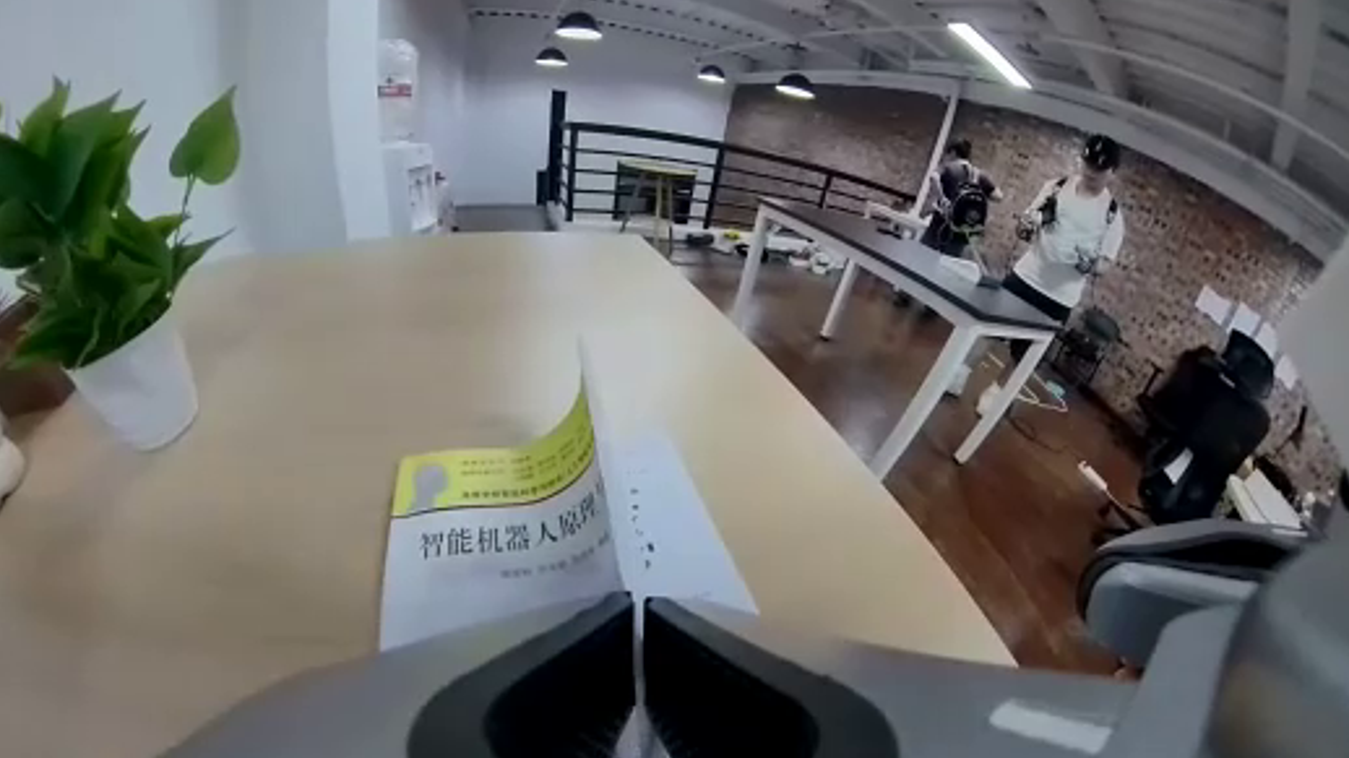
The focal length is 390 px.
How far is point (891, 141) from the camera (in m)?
3.909
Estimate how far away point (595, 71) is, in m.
4.662
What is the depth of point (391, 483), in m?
0.229
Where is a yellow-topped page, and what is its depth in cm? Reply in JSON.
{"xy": [483, 519], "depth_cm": 20.7}
